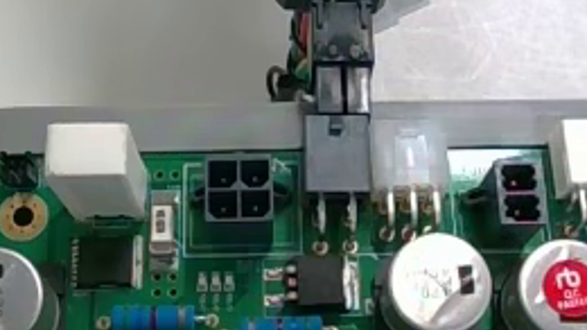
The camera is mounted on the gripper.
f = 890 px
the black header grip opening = 13 mm.
